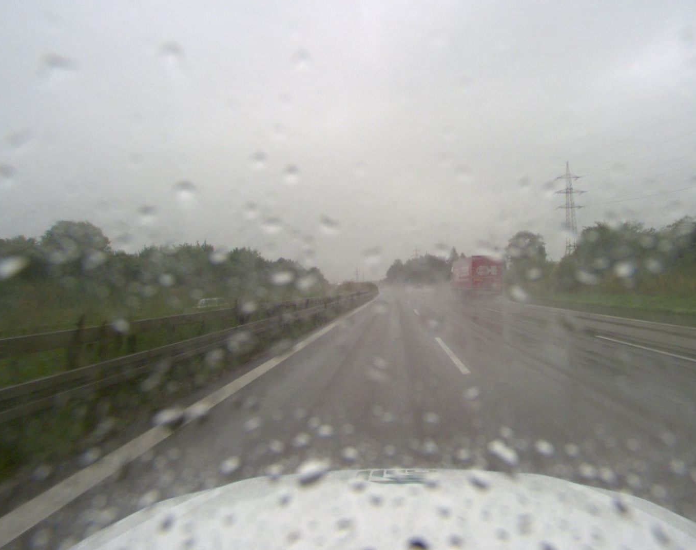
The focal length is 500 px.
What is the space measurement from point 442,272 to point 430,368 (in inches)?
1341

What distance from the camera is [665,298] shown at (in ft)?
91.6

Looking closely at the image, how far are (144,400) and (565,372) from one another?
644cm

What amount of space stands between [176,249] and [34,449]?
74.6 metres

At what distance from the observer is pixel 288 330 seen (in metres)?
16.5

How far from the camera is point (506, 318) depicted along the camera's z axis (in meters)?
41.1

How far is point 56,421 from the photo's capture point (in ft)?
17.6

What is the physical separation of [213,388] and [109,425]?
2.61m

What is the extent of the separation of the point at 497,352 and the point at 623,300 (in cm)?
1176

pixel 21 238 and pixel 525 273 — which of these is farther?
pixel 21 238

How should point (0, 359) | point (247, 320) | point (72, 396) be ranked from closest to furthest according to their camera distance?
point (0, 359) → point (72, 396) → point (247, 320)

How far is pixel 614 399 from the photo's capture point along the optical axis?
6146 mm

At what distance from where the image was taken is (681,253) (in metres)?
32.2

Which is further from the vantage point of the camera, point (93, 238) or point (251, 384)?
point (93, 238)

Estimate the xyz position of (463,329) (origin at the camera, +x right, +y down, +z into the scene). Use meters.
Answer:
(9.99, 4.61, 41.81)

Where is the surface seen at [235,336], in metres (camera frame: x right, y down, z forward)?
(-2.36, 1.32, 10.94)

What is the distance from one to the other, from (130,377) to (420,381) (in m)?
4.21

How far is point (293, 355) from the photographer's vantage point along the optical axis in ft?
38.3

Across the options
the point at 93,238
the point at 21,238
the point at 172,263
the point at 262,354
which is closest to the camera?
the point at 262,354

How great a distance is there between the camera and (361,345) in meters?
13.1

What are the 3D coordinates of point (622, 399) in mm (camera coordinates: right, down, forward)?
(3583, 1602, 6156)

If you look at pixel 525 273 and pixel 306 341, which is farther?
pixel 525 273

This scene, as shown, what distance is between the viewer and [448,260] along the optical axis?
138 feet
